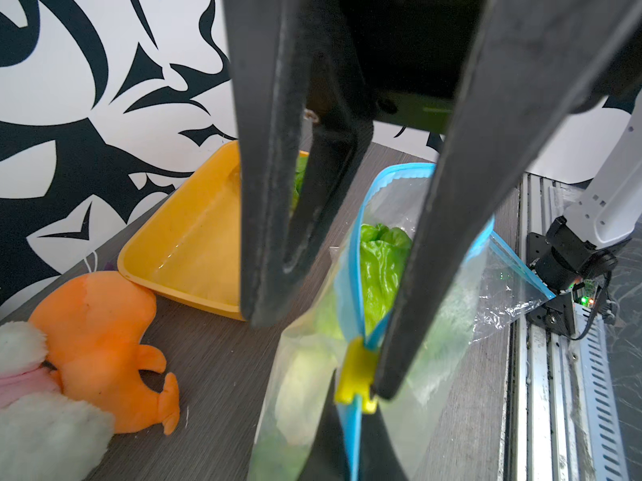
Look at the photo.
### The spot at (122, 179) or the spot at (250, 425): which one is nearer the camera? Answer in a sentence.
The spot at (250, 425) is the nearer one.

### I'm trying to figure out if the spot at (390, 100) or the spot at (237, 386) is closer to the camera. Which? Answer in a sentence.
That's the spot at (390, 100).

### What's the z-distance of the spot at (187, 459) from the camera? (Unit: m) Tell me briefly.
0.34 m from the camera.

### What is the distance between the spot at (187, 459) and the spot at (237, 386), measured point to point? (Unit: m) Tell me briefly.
Just about 0.08 m.

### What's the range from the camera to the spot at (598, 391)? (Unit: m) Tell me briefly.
0.35 m.

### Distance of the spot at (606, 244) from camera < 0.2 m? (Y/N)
N.

